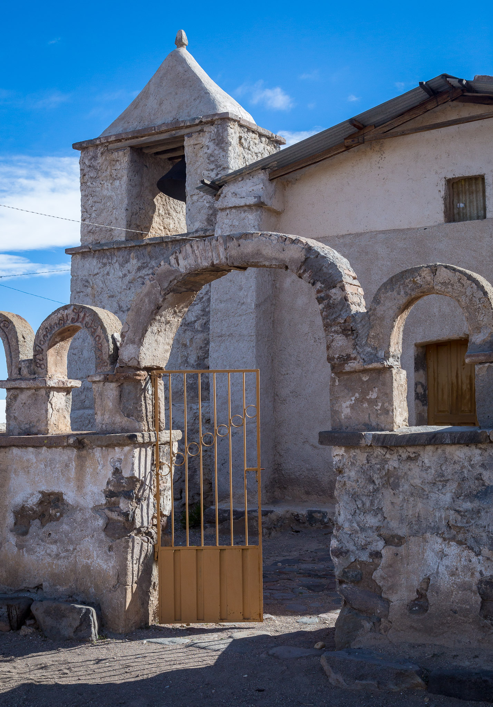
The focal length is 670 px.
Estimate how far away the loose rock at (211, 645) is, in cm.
493.4
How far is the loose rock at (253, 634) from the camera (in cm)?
512.1
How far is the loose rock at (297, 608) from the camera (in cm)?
580.1
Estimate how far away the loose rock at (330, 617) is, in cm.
552.3
